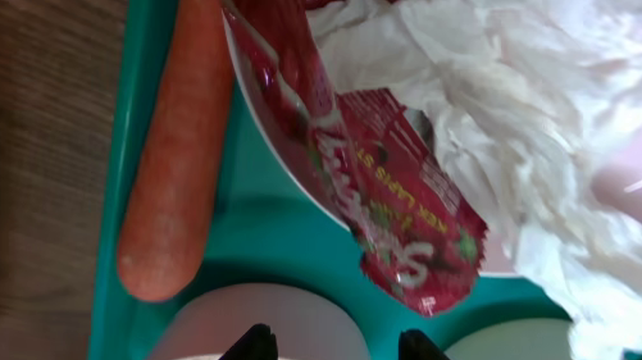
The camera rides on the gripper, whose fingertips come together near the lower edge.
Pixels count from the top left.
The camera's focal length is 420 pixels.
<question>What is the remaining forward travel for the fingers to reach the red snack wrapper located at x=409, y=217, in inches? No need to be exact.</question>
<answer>1 in</answer>
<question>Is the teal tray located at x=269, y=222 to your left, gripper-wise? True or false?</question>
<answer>true</answer>
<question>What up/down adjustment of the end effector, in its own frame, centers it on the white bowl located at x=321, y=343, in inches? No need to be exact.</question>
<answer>down 2 in</answer>
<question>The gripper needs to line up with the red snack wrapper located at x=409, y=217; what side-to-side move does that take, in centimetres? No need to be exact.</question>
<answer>right 2 cm</answer>
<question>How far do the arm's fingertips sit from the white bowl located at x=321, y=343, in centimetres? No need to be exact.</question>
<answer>7 cm</answer>
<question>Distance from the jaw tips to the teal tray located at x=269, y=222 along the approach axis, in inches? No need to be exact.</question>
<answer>3 in</answer>
